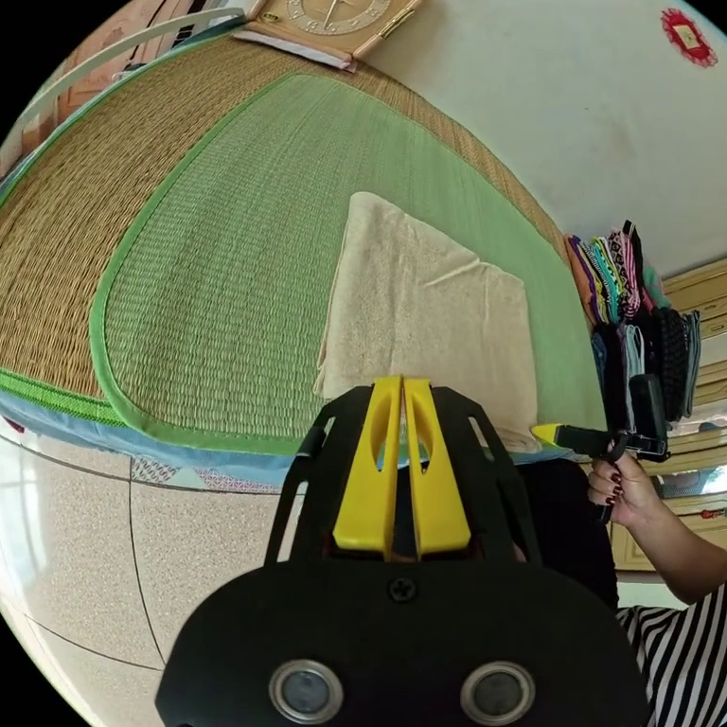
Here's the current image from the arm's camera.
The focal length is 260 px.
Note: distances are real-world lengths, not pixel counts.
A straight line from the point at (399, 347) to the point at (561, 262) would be 1004 mm long.
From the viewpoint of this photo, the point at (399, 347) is 284 mm away.
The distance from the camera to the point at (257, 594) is 43 mm.
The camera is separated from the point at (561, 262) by 831 mm.
